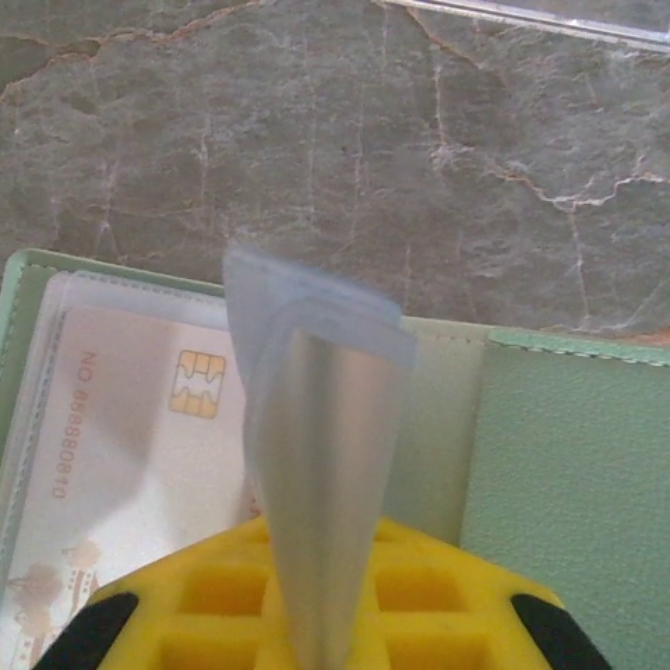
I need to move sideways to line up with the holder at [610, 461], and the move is 0.05 meters to the right.
